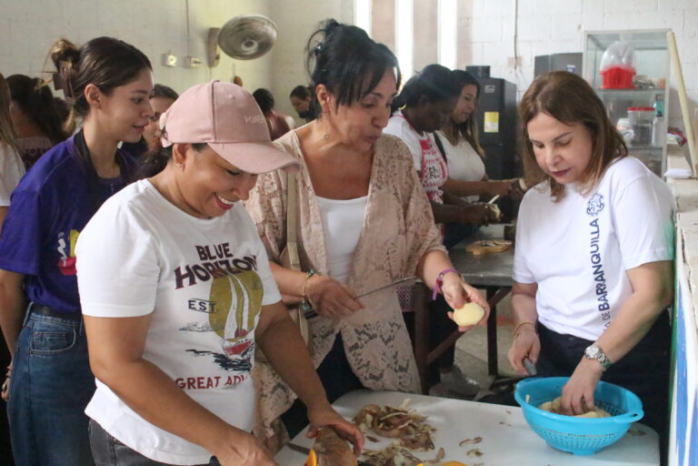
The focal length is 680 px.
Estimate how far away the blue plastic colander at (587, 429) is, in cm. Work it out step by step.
Edge pixels: (514, 398), (644, 413)
Actual size ≈ 28.6 cm
Apparent size = √((644 - 514)² + (413 - 398)²) = 131 px
Depth = focal length × actual size / apparent size = 680 × 28.6 / 131 = 148.5 cm
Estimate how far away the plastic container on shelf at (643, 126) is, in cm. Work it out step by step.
Edge pixels: (641, 106), (641, 145)
Actual size ≈ 29.4 cm
Apparent size = 145 - 106 = 39 px
Depth = focal length × actual size / apparent size = 680 × 29.4 / 39 = 512.6 cm
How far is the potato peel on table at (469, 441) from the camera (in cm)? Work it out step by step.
Edge pixels: (458, 443), (482, 439)
Actual size ≈ 5.8 cm
Apparent size = √((482 - 458)² + (443 - 439)²) = 24 px
Depth = focal length × actual size / apparent size = 680 × 5.8 / 24 = 164.3 cm
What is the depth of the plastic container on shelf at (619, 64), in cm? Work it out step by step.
Edge pixels: (619, 40), (619, 89)
Actual size ≈ 37.2 cm
Apparent size = 89 - 40 = 49 px
Depth = focal length × actual size / apparent size = 680 × 37.2 / 49 = 516.2 cm
